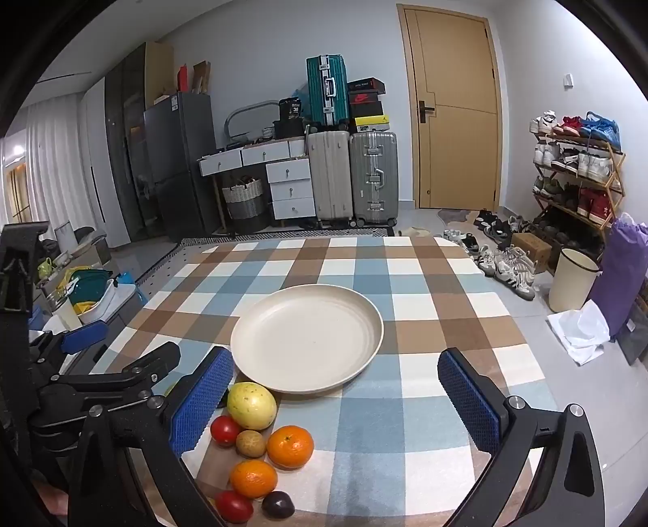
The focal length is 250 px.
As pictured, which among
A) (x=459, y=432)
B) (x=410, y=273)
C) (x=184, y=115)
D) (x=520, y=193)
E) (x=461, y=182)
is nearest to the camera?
(x=459, y=432)

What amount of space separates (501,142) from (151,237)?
160.68 inches

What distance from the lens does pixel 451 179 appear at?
2142mm

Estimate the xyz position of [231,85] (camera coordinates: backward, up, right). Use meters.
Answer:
(-1.739, 1.947, -1.047)

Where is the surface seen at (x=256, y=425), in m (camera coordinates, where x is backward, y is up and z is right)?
(-0.195, -0.134, -0.074)

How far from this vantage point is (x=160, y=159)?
170.9cm

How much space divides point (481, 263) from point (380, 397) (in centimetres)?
125.7

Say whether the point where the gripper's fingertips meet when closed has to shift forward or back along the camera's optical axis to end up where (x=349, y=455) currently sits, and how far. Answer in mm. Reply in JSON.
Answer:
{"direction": "forward", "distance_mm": 61}

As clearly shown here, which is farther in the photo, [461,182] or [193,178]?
[461,182]

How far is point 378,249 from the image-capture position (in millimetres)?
552

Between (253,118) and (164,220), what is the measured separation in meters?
1.356

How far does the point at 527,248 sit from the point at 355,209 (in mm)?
1295

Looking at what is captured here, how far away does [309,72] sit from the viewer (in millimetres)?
1386

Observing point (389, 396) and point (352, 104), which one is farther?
point (352, 104)

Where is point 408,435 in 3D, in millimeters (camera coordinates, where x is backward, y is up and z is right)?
(-201, -149, 70)

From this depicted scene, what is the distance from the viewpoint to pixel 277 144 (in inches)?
66.40

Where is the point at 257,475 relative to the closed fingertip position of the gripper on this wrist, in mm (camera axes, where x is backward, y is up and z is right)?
(-16, -116, -63)

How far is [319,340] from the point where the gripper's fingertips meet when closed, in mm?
199

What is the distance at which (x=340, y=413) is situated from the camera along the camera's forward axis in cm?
23.1

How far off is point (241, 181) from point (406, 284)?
207.2 centimetres

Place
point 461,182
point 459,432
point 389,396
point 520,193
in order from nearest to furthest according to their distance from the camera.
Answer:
point 459,432 < point 389,396 < point 520,193 < point 461,182

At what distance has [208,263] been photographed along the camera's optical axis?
0.568 metres

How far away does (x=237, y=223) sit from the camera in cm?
205.2

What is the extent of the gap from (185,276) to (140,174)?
2556 millimetres

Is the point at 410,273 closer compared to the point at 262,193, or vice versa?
the point at 410,273

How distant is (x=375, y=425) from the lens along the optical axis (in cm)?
21.6

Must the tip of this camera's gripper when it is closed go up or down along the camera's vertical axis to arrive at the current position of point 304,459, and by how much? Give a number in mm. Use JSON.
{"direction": "down", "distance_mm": 115}
